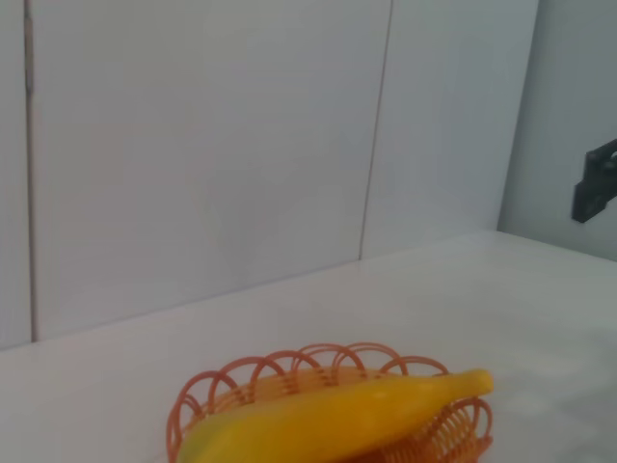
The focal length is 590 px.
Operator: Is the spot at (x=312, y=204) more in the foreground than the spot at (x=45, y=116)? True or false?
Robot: False
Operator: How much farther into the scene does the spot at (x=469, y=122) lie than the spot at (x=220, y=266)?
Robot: Estimated 26.4 cm.
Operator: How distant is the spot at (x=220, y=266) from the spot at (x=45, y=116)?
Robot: Roughly 21.0 cm in a straight line.
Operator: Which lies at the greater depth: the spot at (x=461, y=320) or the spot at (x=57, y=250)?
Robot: the spot at (x=461, y=320)
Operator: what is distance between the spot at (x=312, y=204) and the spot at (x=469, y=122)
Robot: Around 31.5 cm, point to point.
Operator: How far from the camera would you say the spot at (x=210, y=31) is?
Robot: It's roughly 47.3 cm from the lens.
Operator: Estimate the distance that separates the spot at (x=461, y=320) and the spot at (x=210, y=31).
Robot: That's roughly 34.3 cm.
